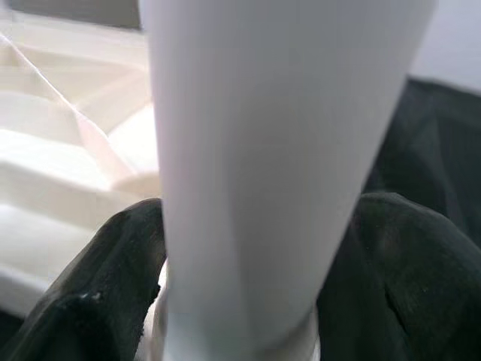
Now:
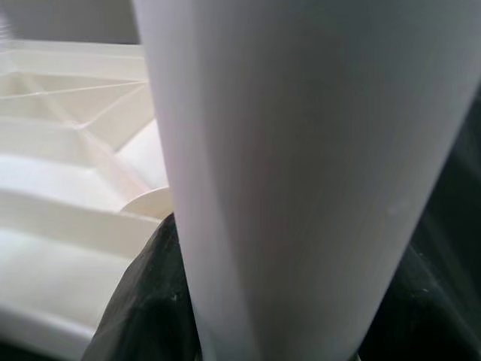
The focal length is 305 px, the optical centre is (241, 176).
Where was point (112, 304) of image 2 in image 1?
on the gripper
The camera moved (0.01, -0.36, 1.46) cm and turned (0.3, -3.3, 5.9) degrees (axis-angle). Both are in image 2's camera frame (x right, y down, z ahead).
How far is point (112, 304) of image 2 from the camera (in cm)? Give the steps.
Same point in image 1: it moves with the camera, so can't triangulate
Depth ~ 6.0 cm
